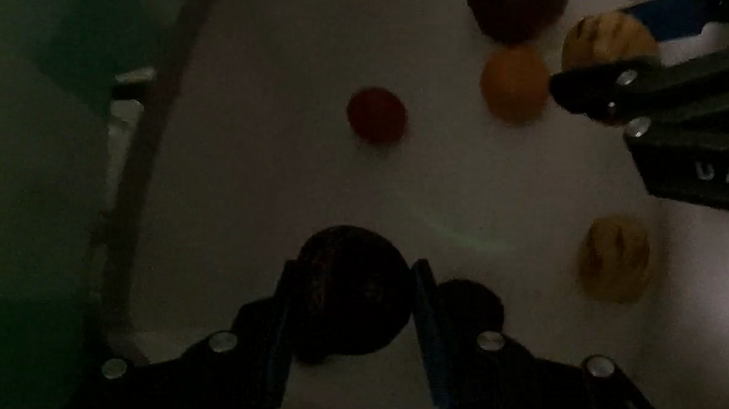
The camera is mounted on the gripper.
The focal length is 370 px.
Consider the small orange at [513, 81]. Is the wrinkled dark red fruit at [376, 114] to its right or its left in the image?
Left.
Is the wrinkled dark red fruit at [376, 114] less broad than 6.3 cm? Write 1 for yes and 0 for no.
1
